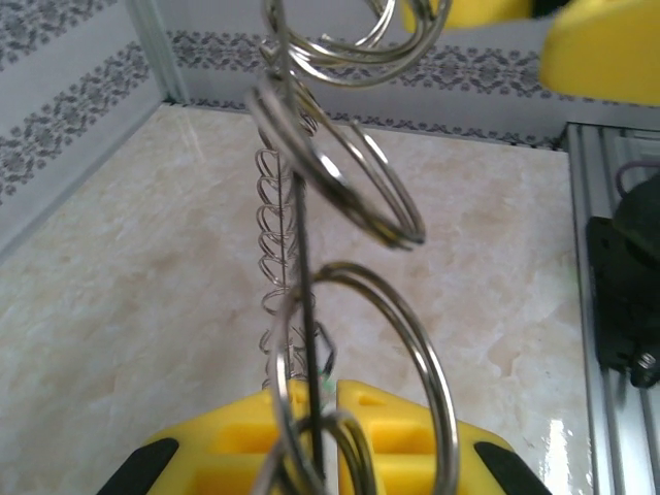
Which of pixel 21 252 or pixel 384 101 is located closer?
pixel 21 252

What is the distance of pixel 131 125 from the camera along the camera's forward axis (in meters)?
0.74

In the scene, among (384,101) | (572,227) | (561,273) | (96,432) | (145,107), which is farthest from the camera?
(145,107)

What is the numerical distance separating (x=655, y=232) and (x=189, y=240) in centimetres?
49.8

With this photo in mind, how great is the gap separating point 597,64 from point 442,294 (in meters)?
0.38

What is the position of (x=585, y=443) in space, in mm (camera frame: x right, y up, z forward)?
(225, -166, 344)

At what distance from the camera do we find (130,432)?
0.38m

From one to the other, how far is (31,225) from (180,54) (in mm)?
414

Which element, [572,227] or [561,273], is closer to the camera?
[561,273]

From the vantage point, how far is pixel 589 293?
0.44m

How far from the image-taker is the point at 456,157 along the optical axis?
0.60 metres

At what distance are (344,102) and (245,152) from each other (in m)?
0.21

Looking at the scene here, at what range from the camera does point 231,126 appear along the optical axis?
2.314 feet

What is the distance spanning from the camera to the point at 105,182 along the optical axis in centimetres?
63.5

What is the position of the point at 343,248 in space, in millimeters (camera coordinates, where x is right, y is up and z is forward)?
(26, 4, 507)

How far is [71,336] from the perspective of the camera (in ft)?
1.49

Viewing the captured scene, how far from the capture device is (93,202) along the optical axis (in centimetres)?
60.5

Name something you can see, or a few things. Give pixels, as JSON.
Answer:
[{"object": "keyring", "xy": [340, 196]}]
